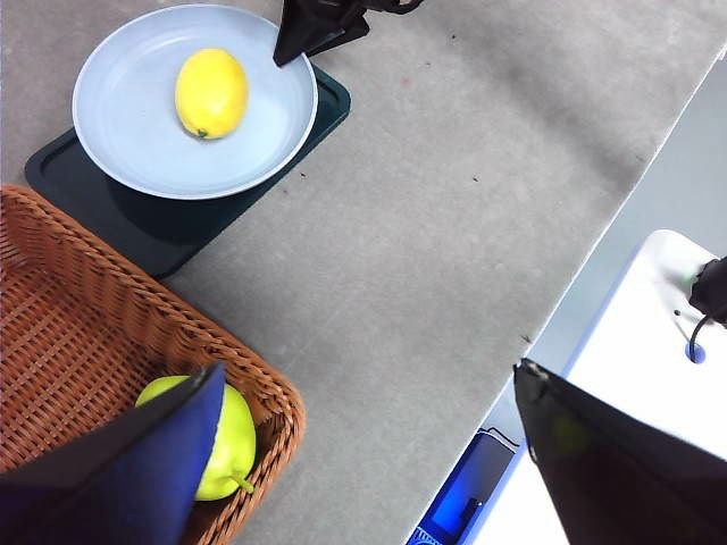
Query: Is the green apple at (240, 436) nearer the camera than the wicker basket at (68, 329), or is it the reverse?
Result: green apple
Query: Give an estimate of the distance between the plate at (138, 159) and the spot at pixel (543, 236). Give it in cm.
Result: 36.7
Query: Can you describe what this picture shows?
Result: From above, a yellow lemon sits on a pale plate over a dark tray, beside a brown wicker basket holding a green fruit, with gripper fingers at the bottom edge and a white surface on the right.
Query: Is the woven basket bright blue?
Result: No, the woven basket is reddish-brown.
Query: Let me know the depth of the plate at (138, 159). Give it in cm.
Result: 44.6
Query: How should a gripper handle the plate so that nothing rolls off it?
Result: Grip it by the rim, keep it level and move it slowly.
